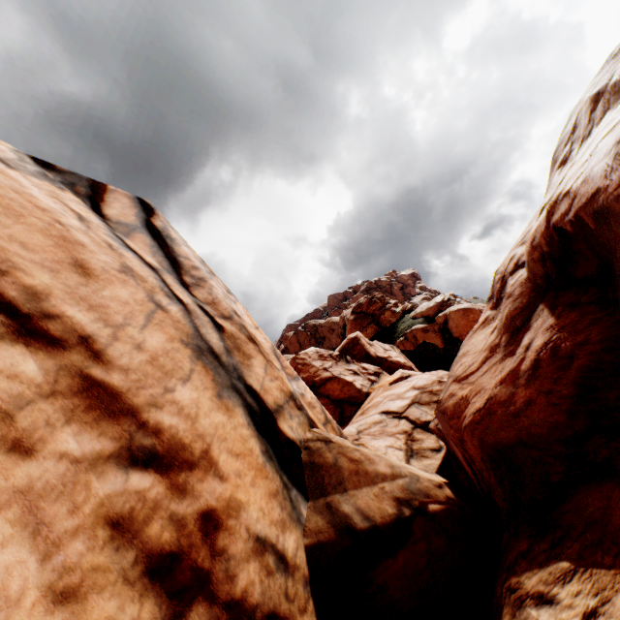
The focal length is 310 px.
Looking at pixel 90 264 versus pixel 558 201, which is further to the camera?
pixel 558 201

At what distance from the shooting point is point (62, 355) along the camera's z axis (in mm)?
4297

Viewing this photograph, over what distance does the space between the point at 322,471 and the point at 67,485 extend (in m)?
5.45

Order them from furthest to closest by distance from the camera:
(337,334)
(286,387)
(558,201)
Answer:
(337,334) → (286,387) → (558,201)

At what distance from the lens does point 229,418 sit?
641cm

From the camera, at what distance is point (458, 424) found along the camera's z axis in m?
7.55

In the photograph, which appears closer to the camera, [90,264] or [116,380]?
[116,380]

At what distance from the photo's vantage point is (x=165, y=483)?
4.46 metres

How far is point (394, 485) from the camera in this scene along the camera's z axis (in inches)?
277

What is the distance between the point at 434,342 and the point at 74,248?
46005mm

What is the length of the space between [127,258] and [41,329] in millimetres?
3092

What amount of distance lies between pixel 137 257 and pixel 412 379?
1416 centimetres

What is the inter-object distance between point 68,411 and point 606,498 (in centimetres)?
726

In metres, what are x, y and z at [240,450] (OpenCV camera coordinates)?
(-1.37, 2.79, 6.14)

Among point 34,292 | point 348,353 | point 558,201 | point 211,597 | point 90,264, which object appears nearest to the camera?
point 211,597

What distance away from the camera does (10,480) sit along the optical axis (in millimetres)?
2992

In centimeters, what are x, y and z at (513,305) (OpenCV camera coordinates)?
(503, -11, 764)

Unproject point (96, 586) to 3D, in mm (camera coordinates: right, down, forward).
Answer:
(-2149, 2783, 3119)

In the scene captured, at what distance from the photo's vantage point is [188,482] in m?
4.78

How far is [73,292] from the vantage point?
503 centimetres

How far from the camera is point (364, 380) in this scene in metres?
22.6

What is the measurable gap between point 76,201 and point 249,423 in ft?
21.2

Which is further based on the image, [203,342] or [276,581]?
[203,342]
